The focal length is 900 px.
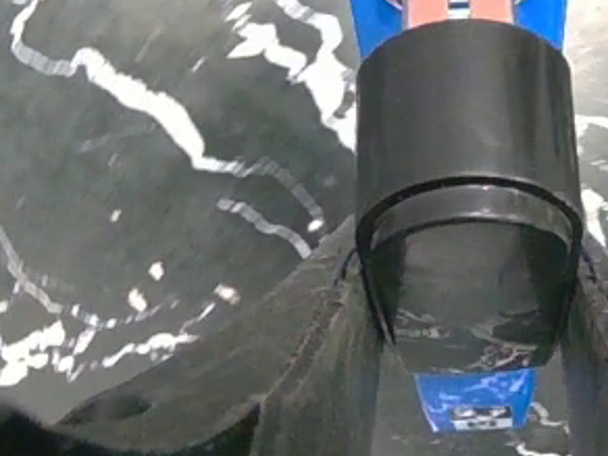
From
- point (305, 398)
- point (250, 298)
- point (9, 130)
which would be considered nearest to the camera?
point (305, 398)

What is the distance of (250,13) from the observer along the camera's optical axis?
29.2 cm

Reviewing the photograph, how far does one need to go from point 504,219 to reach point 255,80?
21.0cm

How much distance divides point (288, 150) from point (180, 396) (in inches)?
8.89

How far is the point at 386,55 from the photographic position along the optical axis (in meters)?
0.109

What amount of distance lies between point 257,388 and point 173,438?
18mm

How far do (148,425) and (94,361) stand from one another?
0.257 m

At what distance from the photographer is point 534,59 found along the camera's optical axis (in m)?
0.104

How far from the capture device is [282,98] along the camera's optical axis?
0.300m

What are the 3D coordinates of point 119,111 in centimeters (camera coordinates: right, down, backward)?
(-5.7, -3.7, -29.9)

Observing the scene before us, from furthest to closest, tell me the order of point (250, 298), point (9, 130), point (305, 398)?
point (250, 298)
point (9, 130)
point (305, 398)

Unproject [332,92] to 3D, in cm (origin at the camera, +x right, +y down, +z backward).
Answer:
(1.0, -4.5, -30.0)

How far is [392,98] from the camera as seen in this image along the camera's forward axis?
0.347 feet

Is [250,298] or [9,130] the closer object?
[9,130]

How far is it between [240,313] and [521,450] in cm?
11.9

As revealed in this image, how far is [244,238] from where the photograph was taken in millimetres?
313

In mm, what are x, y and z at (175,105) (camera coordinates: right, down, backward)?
(-40, -40, -299)

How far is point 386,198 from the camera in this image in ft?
0.334

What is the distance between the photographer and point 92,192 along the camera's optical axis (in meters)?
0.306

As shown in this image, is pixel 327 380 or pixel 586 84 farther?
pixel 586 84

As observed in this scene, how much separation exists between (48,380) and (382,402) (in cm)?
11.2

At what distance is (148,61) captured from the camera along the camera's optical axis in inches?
11.61
